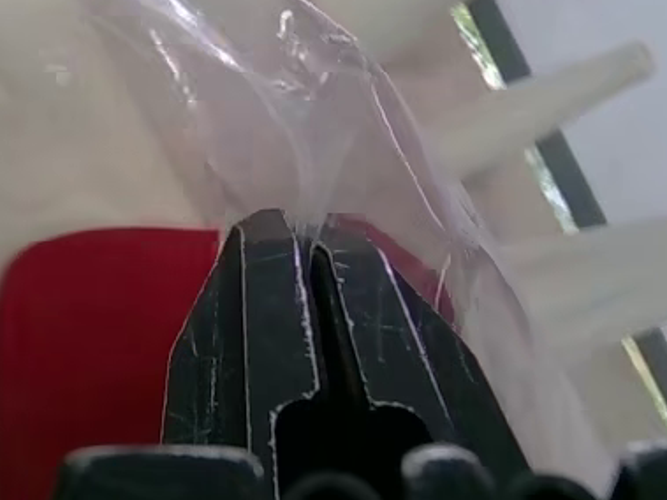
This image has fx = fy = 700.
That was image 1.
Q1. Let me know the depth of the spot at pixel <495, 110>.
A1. Somewhere near 0.383 m.

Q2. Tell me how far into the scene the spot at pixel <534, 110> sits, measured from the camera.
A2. Somewhere near 0.374 m.

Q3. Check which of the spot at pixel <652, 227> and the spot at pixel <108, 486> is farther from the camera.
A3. The spot at pixel <652, 227>, it's more distant.

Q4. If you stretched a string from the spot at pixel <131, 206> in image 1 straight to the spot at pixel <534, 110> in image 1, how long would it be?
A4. Roughly 0.237 m in a straight line.

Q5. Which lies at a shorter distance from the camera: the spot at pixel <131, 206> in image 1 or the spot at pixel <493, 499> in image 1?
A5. Going with the spot at pixel <493, 499> in image 1.

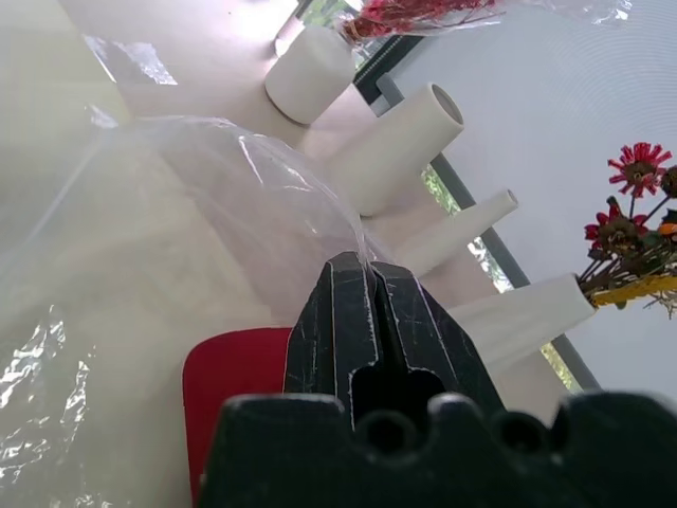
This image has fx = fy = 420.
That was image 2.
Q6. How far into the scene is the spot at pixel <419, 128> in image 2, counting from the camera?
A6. The camera is 0.341 m from the spot at pixel <419, 128> in image 2.

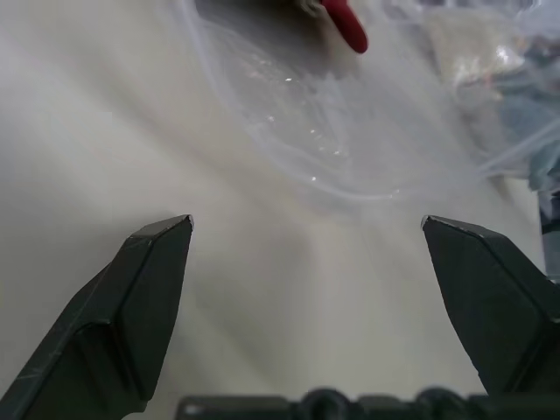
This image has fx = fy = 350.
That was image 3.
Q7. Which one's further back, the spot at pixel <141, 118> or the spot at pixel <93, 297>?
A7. Looks like the spot at pixel <141, 118>.

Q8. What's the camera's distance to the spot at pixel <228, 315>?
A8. 0.104 m.

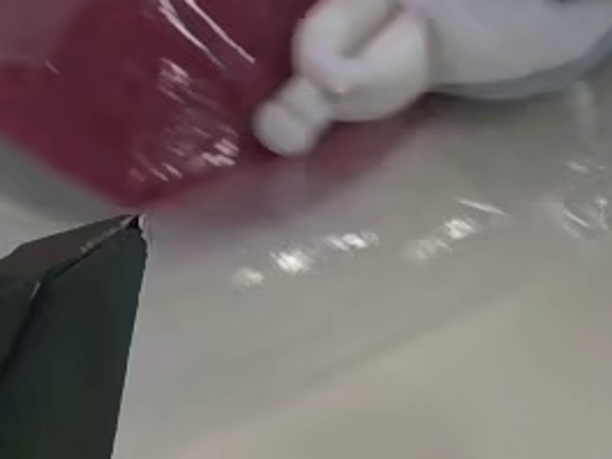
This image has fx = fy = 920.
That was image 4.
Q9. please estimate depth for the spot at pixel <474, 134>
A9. I'd say 0.227 m.

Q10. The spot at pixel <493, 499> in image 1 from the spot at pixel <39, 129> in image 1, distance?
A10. ~0.186 m

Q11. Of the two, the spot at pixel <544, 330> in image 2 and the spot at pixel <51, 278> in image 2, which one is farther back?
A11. The spot at pixel <544, 330> in image 2 lies farther out.

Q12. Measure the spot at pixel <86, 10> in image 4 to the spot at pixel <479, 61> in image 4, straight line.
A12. I'd say 0.089 m.

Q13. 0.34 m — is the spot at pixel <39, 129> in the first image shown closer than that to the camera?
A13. yes

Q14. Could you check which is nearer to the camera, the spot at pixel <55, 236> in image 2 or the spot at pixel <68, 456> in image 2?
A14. The spot at pixel <68, 456> in image 2 is closer.

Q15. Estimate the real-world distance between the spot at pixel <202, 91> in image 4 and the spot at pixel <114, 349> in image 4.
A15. The distance is about 0.123 m.

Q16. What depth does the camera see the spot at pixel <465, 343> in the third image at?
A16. The depth is 0.080 m.

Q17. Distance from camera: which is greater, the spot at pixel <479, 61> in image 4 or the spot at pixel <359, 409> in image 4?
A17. The more distant is the spot at pixel <479, 61> in image 4.

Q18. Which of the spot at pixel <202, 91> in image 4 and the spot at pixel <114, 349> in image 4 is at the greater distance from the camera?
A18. The spot at pixel <202, 91> in image 4 lies farther out.

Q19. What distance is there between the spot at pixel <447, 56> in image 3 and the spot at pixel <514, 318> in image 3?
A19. They're about 0.392 m apart.

